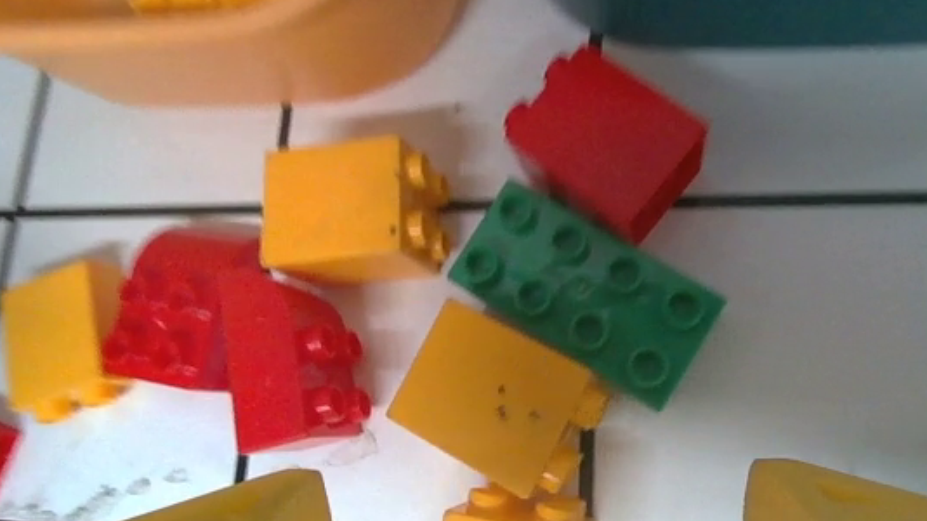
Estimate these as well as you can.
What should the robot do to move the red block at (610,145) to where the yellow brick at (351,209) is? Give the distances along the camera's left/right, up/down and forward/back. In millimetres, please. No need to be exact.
Left: 64 mm, then down: 15 mm, then forward: 11 mm.

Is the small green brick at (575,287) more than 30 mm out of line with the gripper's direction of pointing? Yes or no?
No.

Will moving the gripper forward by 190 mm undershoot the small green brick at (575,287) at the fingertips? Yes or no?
No.

